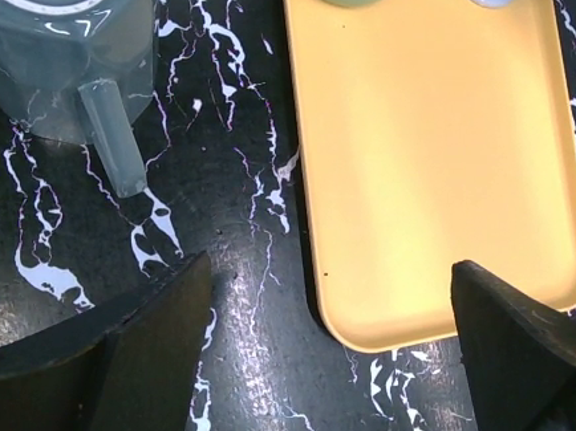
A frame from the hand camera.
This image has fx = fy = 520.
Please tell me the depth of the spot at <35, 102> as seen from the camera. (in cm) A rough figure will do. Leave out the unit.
23
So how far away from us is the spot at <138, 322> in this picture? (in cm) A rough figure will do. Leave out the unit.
10
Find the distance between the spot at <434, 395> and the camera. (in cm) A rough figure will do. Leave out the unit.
33
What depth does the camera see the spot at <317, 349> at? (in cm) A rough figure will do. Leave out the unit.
31
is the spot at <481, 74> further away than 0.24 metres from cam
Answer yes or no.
yes
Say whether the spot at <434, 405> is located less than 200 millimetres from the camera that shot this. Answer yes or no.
no
